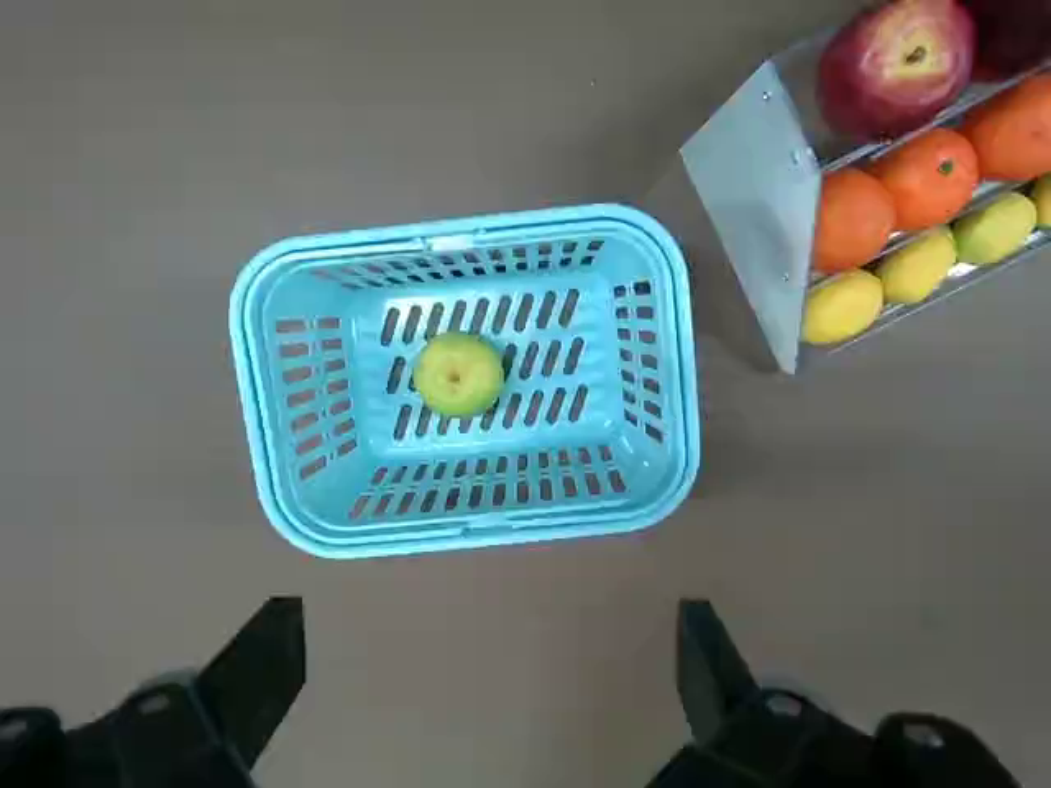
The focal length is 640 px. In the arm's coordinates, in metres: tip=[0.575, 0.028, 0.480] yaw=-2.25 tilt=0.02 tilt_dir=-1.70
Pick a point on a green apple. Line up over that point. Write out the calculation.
Green apple: at (457, 376)
Spot straight below the gripper: (521, 397)
Error right in the picture ≈ -0.056 m
Error up in the picture ≈ 0.026 m
Picture right, in the arm's axes = (cos(yaw), sin(yaw)) = (cos(-2.25), sin(-2.25)) = (-0.628, -0.778)
Picture up, in the arm's axes = (-sin(yaw), cos(yaw)) = (0.778, -0.628)
Move = error right * picture right + error up * picture up = -0.056 * (-0.628, -0.778) + 0.026 * (0.778, -0.628) = (0.055, 0.027) m
New position = tip + move = (0.575, 0.028) + (0.055, 0.027) = (0.630, 0.055) m
Distance to move = sqrt(0.055^2 + 0.027^2) = 0.061 m
Already lined up (within 0.02 m)? 0.061 >= 0.02, so no
